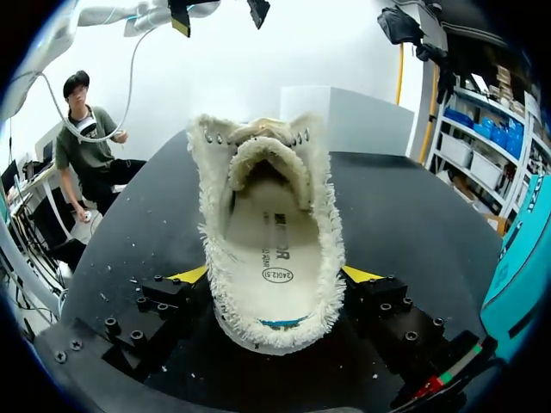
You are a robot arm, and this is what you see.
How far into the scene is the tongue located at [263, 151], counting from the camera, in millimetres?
Approx. 116 millimetres

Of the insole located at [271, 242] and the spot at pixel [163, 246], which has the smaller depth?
The insole located at [271, 242]

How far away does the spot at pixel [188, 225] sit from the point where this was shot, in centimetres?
Approx. 16.6 centimetres

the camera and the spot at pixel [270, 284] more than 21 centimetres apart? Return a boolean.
False

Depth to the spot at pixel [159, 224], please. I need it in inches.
Approx. 6.4 inches

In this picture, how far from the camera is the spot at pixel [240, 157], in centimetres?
Approx. 11.5 centimetres

